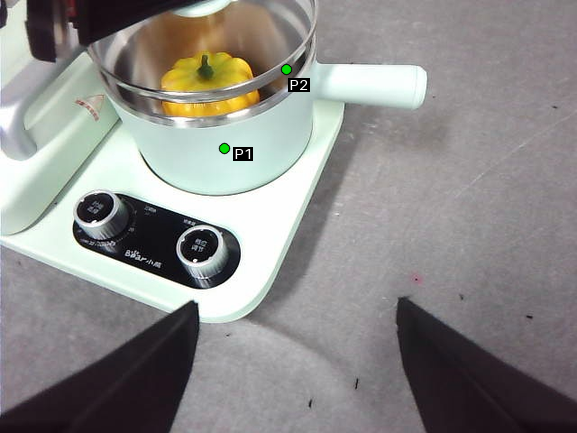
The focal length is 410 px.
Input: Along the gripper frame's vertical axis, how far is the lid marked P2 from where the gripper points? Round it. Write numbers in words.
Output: Six centimetres up
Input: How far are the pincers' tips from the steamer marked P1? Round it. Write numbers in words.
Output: Eighteen centimetres
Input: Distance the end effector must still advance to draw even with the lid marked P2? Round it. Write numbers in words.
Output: Eighteen centimetres
